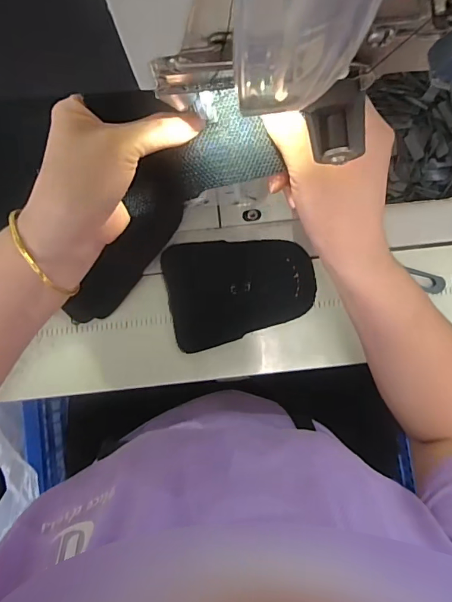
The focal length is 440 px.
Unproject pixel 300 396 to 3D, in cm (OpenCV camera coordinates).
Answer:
(8.8, 11.3, 52.5)

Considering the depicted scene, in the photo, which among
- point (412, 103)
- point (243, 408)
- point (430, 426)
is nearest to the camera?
point (430, 426)

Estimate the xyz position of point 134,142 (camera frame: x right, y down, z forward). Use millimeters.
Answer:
(-52, -90, 249)

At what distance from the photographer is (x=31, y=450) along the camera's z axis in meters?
0.594

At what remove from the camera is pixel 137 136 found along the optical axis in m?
0.249

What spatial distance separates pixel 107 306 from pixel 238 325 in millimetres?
134

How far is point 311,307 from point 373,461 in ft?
0.611

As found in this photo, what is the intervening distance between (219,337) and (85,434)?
290 mm

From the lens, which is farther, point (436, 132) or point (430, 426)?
point (436, 132)

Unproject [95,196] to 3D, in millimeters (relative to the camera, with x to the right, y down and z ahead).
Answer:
(-74, -59, 251)

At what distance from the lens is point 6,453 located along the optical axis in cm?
53.0

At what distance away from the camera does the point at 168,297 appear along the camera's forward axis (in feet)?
1.478

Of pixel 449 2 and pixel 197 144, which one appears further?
pixel 197 144

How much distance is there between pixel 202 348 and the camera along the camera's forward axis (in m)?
0.446

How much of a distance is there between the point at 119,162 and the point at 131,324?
23.2 centimetres

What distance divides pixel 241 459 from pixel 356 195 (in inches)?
7.48

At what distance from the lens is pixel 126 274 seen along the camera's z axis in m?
0.444

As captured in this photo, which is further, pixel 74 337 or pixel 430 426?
pixel 74 337

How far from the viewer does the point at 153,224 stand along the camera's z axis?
0.435 m

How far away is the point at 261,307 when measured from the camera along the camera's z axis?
45.2 centimetres

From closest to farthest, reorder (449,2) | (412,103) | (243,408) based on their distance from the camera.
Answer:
1. (449,2)
2. (412,103)
3. (243,408)

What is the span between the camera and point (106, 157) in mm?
246

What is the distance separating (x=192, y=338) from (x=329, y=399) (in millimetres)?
179
